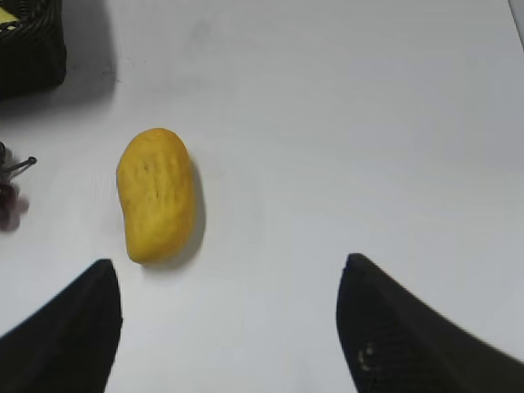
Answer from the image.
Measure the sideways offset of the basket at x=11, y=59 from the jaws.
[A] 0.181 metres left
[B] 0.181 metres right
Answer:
[A] 0.181 metres left
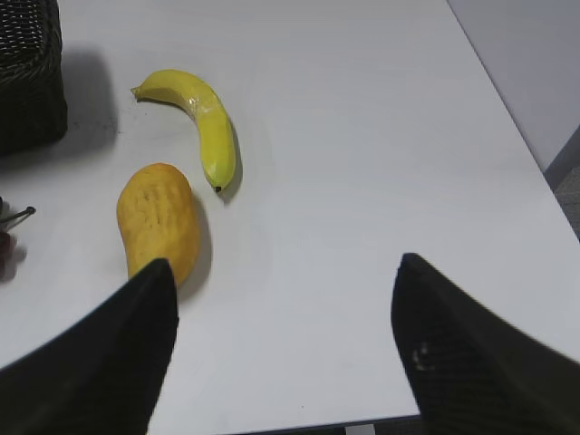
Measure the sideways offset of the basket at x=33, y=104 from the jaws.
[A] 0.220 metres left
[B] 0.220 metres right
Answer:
[A] 0.220 metres left
